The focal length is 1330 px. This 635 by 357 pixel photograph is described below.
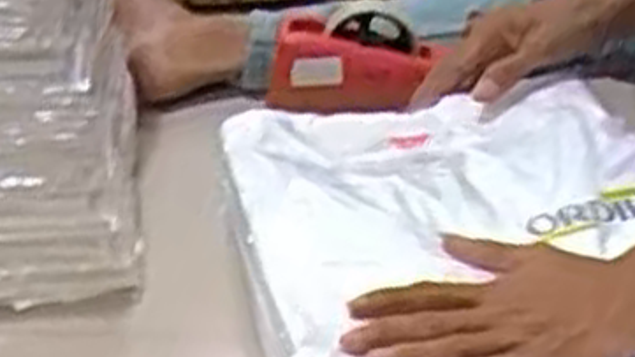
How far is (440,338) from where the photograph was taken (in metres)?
0.770

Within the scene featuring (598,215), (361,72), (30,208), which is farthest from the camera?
(361,72)

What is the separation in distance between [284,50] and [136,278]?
0.286m

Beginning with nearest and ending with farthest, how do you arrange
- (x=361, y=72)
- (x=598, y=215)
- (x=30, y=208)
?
(x=598, y=215), (x=30, y=208), (x=361, y=72)

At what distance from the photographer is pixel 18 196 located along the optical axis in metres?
0.929

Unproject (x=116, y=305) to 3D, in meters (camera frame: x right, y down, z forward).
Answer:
(-0.145, 0.092, 0.958)

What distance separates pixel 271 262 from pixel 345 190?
0.092 m

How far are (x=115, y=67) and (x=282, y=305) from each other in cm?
39.7

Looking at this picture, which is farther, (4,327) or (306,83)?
(306,83)

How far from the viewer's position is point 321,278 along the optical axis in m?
0.830

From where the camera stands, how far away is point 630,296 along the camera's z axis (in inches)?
30.95

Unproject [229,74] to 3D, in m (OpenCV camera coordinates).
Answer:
(-0.081, -0.096, 1.227)

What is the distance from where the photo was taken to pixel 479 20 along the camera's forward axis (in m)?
1.071

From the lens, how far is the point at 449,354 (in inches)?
30.14

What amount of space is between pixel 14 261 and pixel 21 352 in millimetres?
68

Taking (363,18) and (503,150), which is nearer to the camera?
(503,150)

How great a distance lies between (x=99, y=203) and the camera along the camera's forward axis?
0.947 meters

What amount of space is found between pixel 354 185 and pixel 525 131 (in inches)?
5.47

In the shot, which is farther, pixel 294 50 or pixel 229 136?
pixel 294 50

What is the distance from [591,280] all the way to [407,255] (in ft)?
0.363

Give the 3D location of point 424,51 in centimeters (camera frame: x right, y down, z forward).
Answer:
(8.9, -10.6, 111.5)

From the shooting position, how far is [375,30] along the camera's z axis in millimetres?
1139

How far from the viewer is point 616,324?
76.6cm
